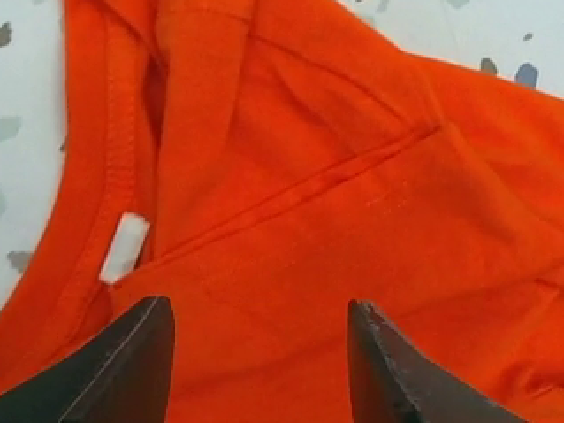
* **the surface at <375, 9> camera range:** 30 centimeters
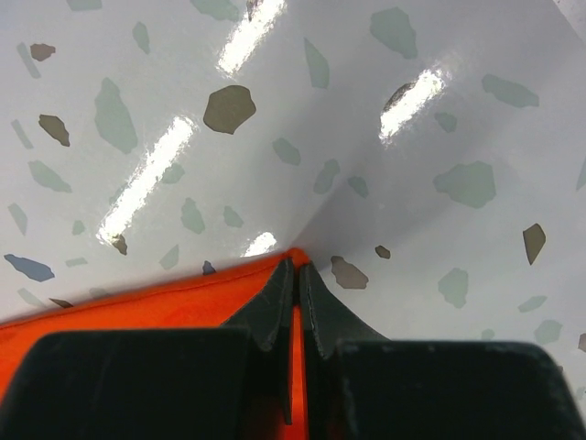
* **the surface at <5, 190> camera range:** 14 centimeters
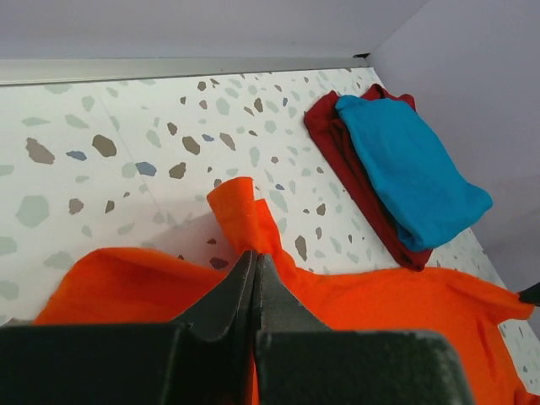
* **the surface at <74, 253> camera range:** 20 centimeters
